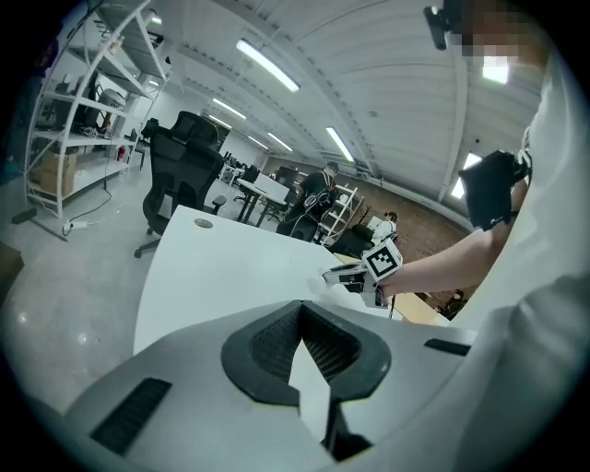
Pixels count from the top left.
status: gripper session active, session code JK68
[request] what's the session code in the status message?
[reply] the session code is JK68.
[request] which is nearer, the point at x=268, y=148 or the point at x=317, y=280
Tell me briefly.
[reply] The point at x=317, y=280, it seems.
[request] Would you say the point at x=230, y=243 is behind the point at x=205, y=284, depth-wise, from the camera's view? Write 1 for yes and 0 for no.
[reply] 1
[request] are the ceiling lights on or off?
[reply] switched on
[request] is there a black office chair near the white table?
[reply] yes, there's a black office chair just behind the table.
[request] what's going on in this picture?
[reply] a fisheye view from a gripper shows a white table in a workshop-like office, with someone's arm reaching over it and other people in the background.
